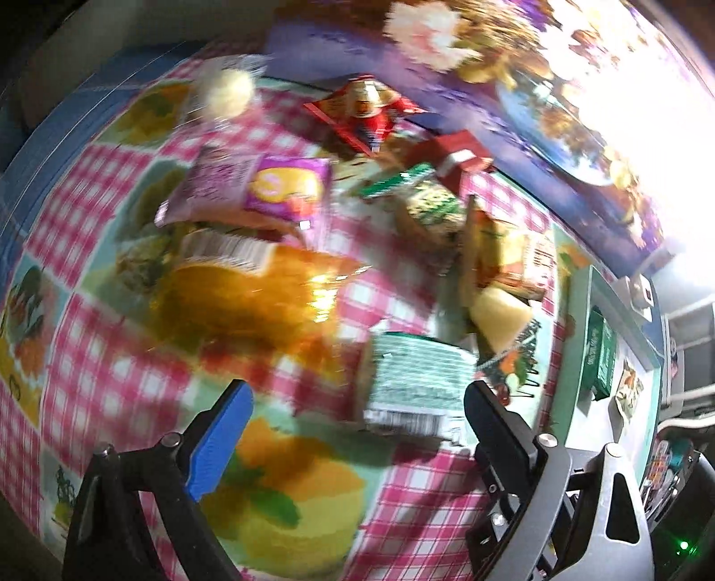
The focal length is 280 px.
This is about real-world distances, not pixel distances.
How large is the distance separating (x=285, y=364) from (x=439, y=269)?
12.0 cm

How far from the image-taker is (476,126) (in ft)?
0.66

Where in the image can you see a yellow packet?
[250, 304]

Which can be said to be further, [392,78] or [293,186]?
[392,78]

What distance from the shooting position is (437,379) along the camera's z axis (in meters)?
0.14

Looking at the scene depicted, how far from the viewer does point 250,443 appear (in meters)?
0.14

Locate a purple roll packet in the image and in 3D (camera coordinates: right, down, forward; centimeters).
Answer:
(250, 187), at (-5.8, -6.5, 13.3)

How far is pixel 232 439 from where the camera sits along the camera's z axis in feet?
0.28

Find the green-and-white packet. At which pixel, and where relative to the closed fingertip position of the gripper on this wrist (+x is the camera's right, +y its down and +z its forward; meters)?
(420, 385), offset (0.034, 0.006, 0.006)

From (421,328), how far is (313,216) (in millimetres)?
97

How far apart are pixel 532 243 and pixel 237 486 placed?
24.3cm

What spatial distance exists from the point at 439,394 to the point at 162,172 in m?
0.25

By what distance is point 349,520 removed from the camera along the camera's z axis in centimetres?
13.4

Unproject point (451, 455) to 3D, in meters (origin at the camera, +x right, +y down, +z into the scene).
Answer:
(0.064, 0.100, 0.157)

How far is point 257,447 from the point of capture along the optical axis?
0.14 meters

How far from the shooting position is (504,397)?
6.88 inches

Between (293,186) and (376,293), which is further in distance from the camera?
(376,293)

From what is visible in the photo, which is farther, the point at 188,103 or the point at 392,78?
the point at 392,78

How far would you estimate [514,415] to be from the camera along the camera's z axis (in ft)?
0.25

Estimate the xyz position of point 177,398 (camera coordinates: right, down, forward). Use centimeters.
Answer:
(-10.6, 5.5, 13.2)
